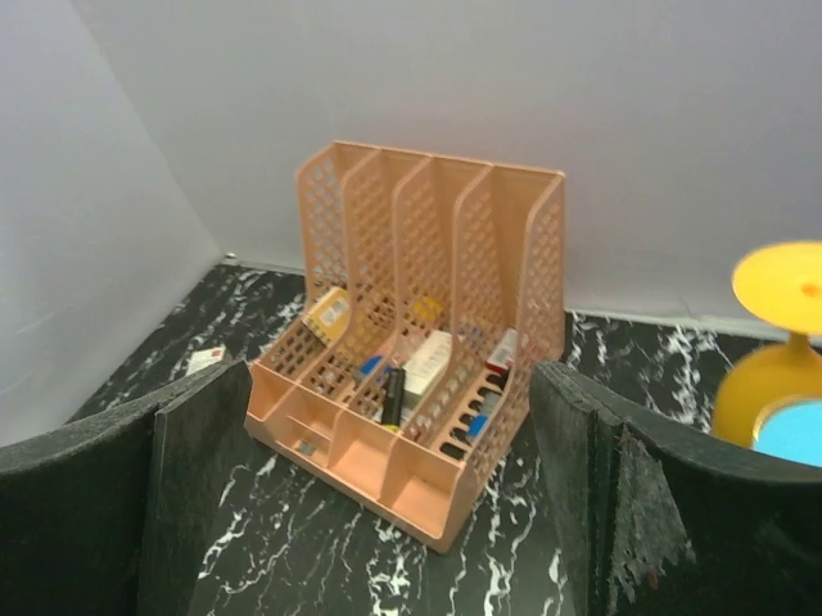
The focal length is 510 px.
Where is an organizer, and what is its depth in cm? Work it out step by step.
Location: (406, 227)
Edge pixels: (371, 508), (454, 158)
Size in pixels = √((454 − 371)² + (508 − 158)²) = 360 px
True size ≈ 40.5 cm
Distance = focal length × true size / size in pixels = 510 × 40.5 / 360 = 57.4 cm
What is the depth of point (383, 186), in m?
0.659
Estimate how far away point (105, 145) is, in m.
0.819
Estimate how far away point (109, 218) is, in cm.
84.5
